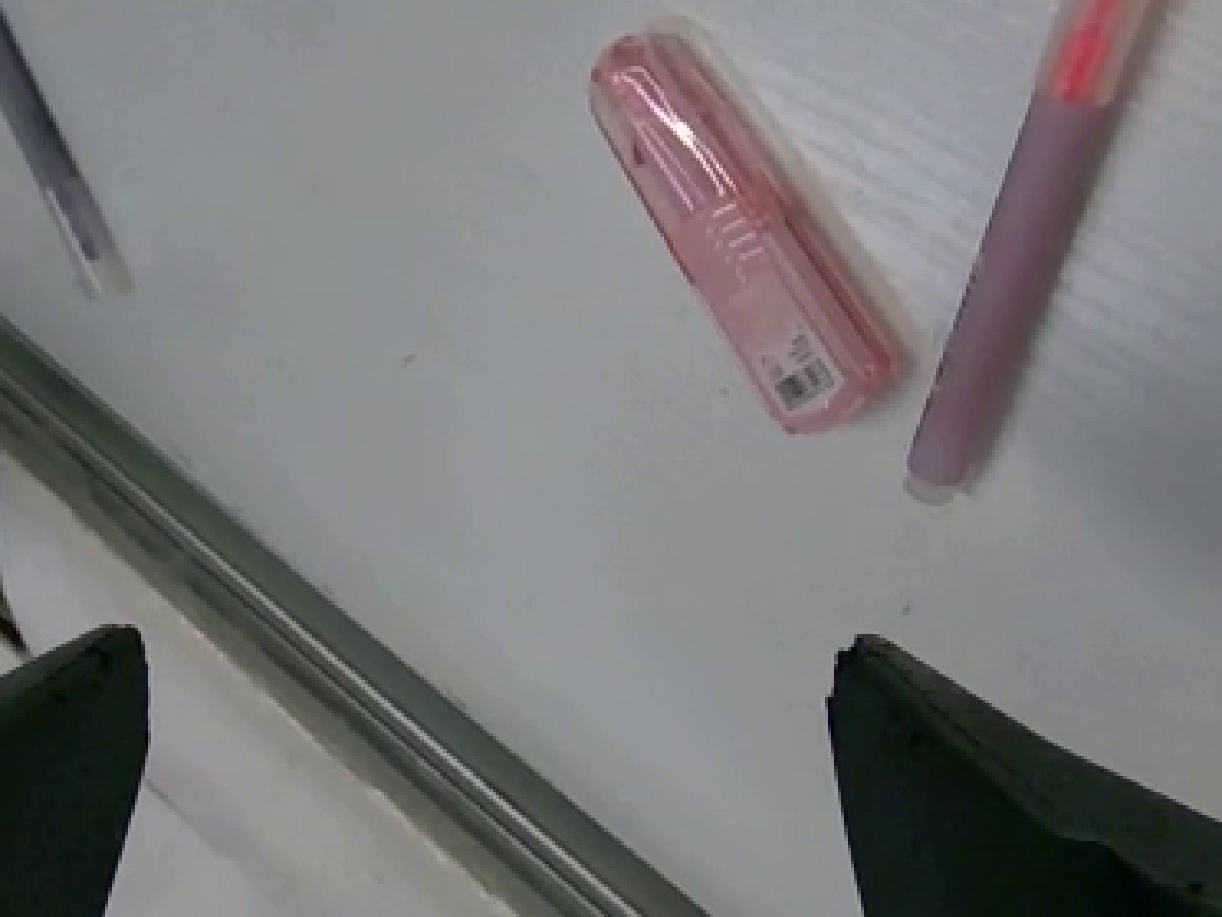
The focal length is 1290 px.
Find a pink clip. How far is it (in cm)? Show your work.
Pixel: (744, 231)
Endpoints: (624, 36), (859, 416)
Apparent span = sqrt((859 - 624)^2 + (416 - 36)^2) = 447 px
Actual span: about 8.6 cm
Depth = focal length * actual span / apparent span = 1290 * 8.6 / 447 = 24.8 cm
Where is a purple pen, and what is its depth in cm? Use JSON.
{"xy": [21, 106], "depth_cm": 40.3}
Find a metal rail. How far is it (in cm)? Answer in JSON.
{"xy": [408, 731], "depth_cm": 43.2}
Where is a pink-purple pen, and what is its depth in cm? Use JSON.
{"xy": [1046, 156], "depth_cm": 20.5}
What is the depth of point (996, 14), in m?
0.207
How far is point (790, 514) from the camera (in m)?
0.282
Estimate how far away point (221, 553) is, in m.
0.466
